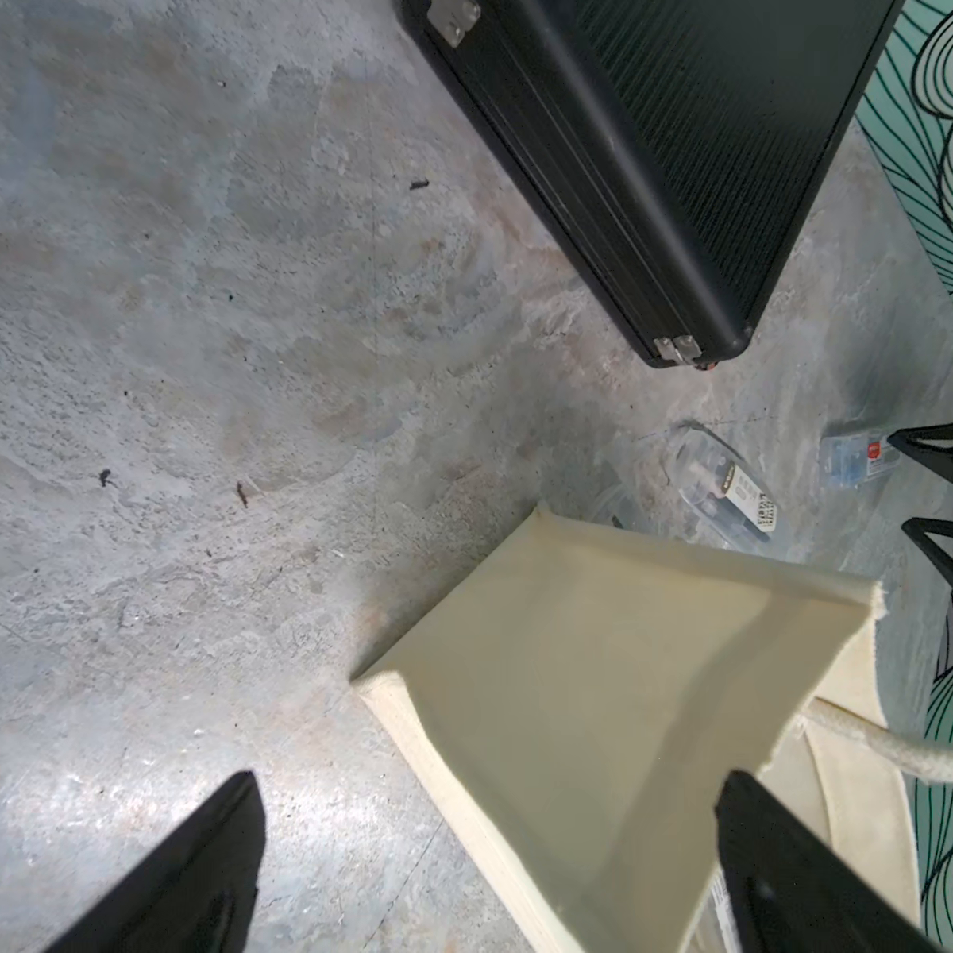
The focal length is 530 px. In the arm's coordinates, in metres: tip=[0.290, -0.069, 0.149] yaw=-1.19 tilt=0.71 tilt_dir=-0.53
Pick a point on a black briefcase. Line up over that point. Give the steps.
Black briefcase: at (661, 117)
Where the gripper would land: (287, 605)
Gap right in the picture ≈ 0.141 m
Gap up in the picture ≈ 0.188 m
Picture right, in the arm's axes = (cos(yaw), sin(yaw)) = (cos(-1.19), sin(-1.19)) = (0.372, -0.928)
Picture up, in the arm's axes = (-sin(yaw), cos(yaw)) = (0.928, 0.372)
Move = gap right · picture right + gap up · picture up = 0.141 · (0.372, -0.928) + 0.188 · (0.928, 0.372) = (0.227, -0.061) m
Goal = tip + move = (0.290, -0.069) + (0.227, -0.061) = (0.517, -0.130) m
Length of the move = √(0.227² + (-0.061)²) = 0.235 m
Lined up already (within 0.02 m)? 0.235 ≥ 0.02, so no
